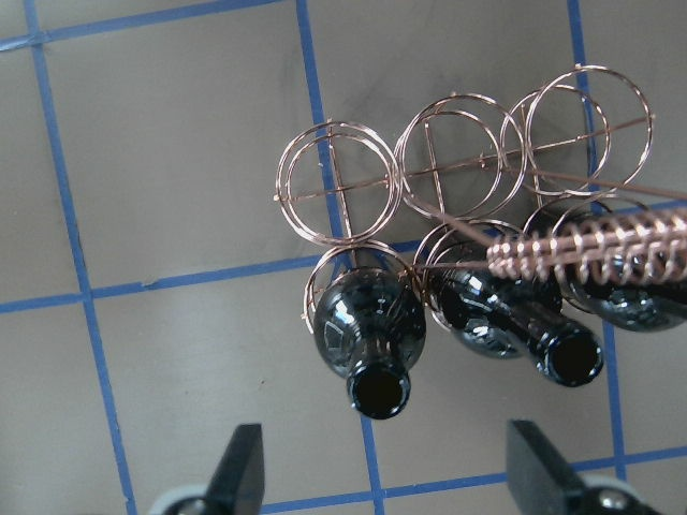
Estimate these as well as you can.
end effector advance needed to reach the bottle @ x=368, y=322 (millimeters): 109
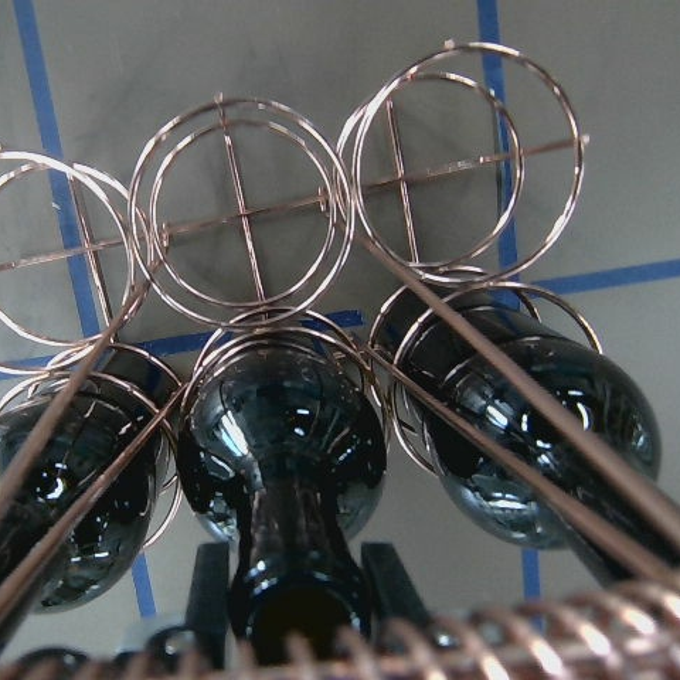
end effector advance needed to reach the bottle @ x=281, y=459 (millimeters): 20
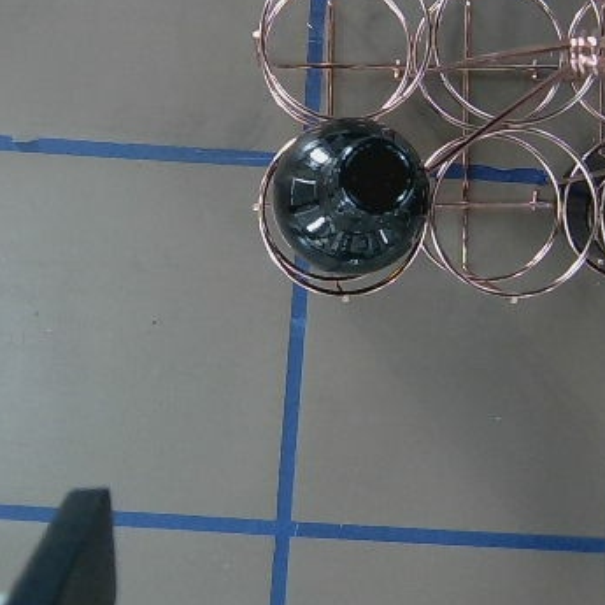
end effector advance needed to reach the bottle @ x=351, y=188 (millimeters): 112
